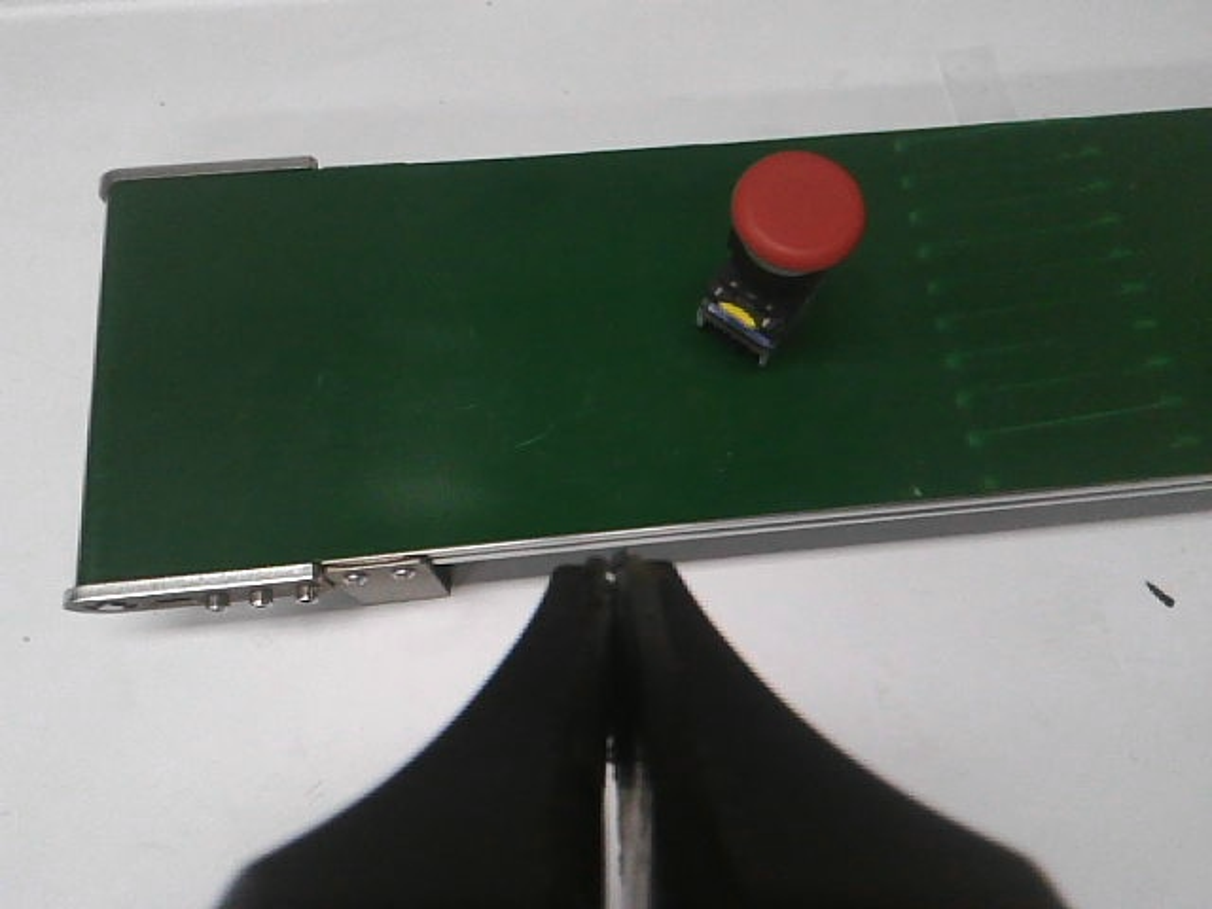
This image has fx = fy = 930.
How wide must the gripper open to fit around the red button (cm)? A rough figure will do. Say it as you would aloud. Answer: four centimetres
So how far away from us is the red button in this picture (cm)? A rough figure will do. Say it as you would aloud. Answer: twenty-six centimetres
